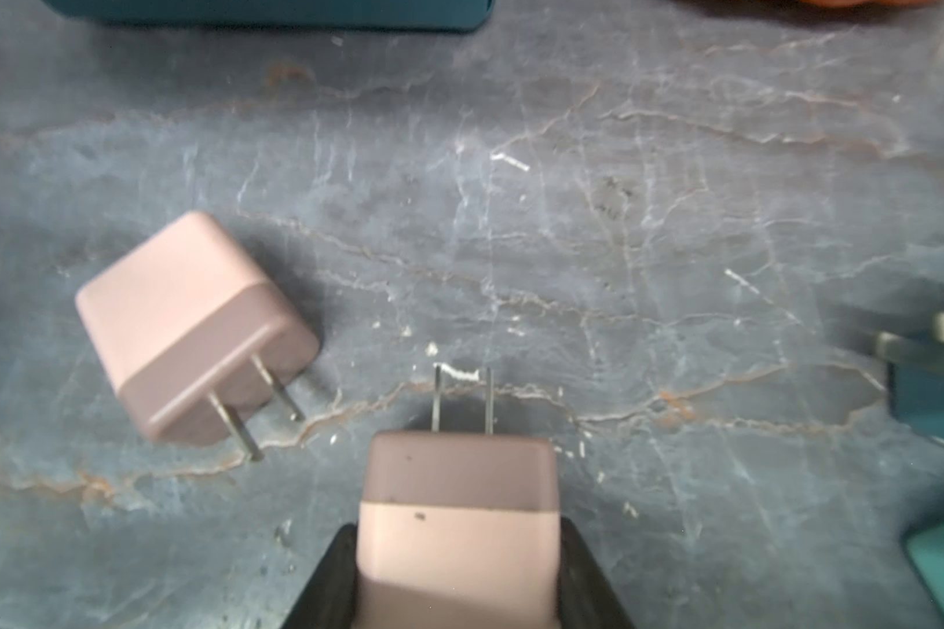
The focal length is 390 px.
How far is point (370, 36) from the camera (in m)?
0.163
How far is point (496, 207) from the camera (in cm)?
13.3
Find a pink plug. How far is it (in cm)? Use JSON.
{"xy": [458, 486], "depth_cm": 7.8}
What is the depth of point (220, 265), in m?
0.098
